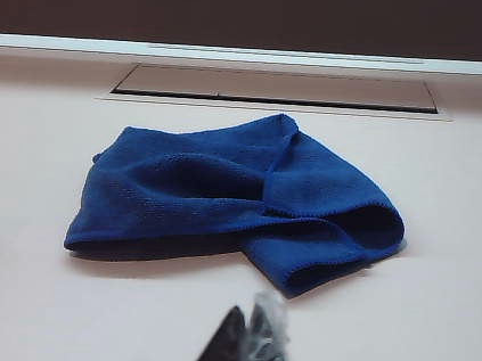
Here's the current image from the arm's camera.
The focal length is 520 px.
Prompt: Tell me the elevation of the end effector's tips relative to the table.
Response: about 16.6 cm

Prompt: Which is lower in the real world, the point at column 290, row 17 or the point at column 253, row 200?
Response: the point at column 253, row 200

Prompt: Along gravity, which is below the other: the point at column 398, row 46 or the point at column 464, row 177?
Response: the point at column 464, row 177

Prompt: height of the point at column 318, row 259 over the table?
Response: about 1.8 cm

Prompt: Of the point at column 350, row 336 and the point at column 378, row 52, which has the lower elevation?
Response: the point at column 350, row 336

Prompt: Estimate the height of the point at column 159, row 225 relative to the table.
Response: about 2.7 cm

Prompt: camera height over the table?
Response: about 24.0 cm

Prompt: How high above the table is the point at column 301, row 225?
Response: about 1.6 cm

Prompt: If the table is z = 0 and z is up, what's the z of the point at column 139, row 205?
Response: about 3.8 cm

